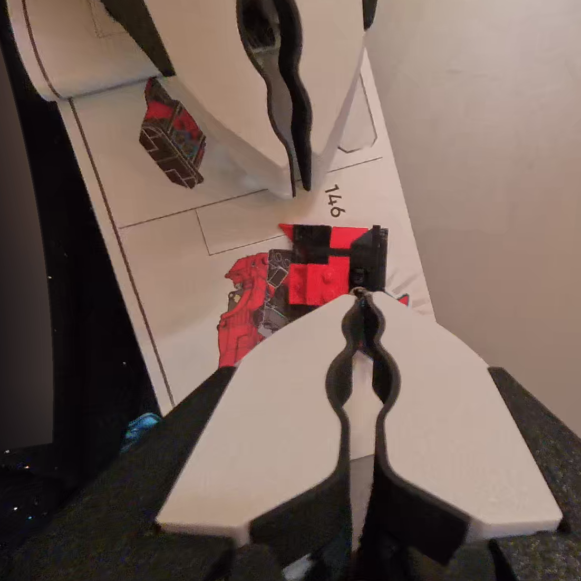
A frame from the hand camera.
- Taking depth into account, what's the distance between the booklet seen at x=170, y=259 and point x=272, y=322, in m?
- approximately 0.049 meters
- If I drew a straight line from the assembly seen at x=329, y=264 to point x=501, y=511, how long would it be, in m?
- approximately 0.117 meters
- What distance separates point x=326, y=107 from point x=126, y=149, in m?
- approximately 0.090 meters
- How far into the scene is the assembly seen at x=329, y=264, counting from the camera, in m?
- approximately 0.166 meters
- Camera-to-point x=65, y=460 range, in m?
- approximately 0.222 meters
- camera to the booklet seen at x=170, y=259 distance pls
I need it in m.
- approximately 0.192 meters
